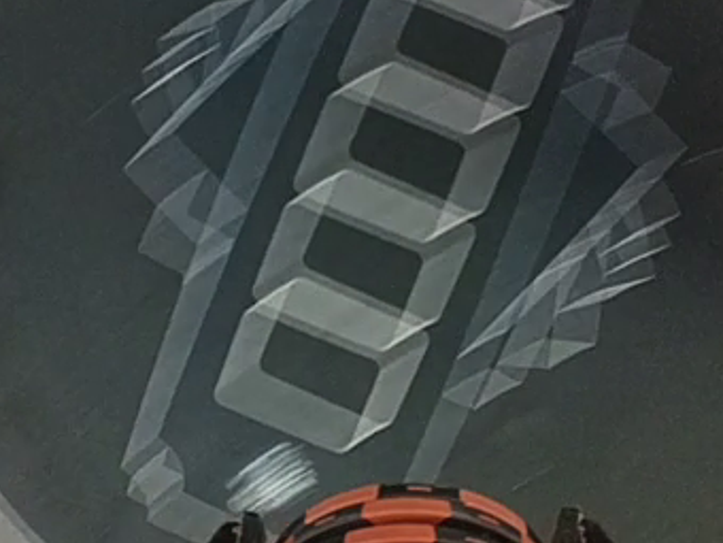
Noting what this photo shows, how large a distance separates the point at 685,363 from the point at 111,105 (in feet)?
0.66

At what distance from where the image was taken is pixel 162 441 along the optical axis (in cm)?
22.7

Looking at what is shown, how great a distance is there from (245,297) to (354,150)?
0.183 ft

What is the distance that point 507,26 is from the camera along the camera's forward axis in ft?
0.70

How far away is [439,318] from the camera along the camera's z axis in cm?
22.1

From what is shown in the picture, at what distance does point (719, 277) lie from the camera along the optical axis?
21.7 centimetres

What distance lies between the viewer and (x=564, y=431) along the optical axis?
0.729 ft

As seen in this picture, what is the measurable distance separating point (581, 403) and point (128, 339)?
5.69 inches

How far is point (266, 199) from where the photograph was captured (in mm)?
220

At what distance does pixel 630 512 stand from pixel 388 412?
0.291ft

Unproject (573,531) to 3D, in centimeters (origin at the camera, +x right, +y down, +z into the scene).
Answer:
(2.7, 3.4, 8.9)

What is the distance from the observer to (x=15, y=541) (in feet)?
0.77

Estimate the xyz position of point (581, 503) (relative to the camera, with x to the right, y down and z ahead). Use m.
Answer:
(0.071, 0.077, 0.224)

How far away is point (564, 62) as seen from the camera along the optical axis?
8.38 inches

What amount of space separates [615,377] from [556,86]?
0.308 feet

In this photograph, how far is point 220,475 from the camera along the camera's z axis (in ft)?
0.75

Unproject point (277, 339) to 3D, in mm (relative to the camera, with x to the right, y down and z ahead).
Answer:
(-26, 21, 223)

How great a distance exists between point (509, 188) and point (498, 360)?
0.05m
